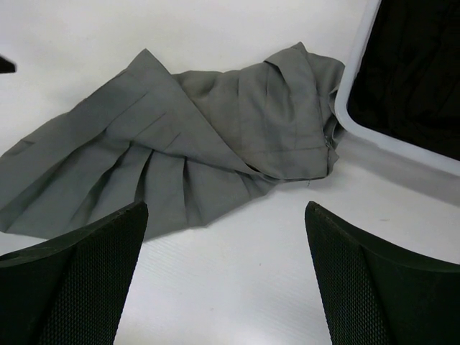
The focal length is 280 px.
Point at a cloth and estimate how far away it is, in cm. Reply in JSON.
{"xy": [195, 144], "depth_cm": 38.1}
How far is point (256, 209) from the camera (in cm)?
41.2
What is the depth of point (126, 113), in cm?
40.3
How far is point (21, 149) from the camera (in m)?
0.43
